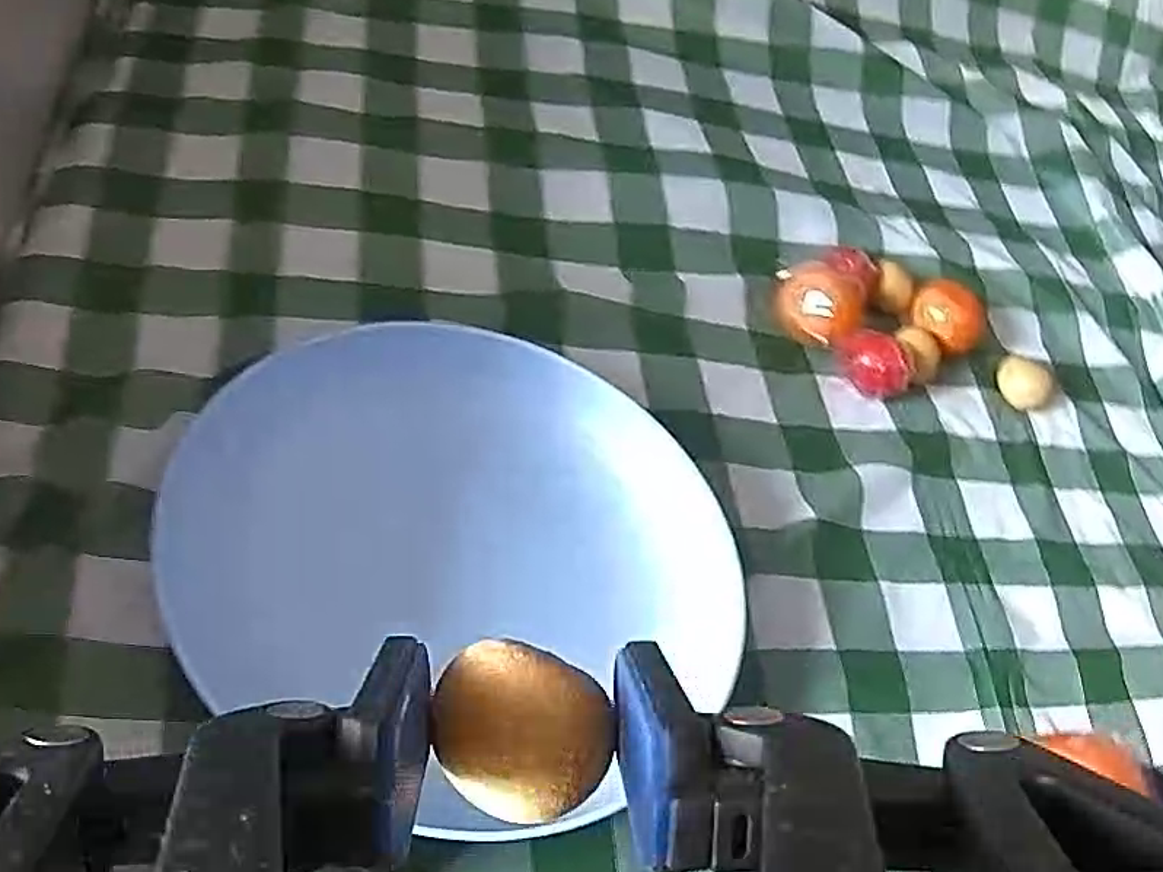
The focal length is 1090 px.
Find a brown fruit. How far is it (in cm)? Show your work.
Pixel: (521, 748)
Edges: (436, 687), (603, 780)
Apparent span = √((603 − 436)² + (780 − 687)²) = 191 px
True span ≈ 2.4 cm
Depth = focal length × true span ÷ apparent span = 1090 × 2.4 ÷ 191 = 13.7 cm
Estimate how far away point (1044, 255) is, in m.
0.574
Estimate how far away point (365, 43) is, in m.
0.552
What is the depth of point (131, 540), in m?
0.340
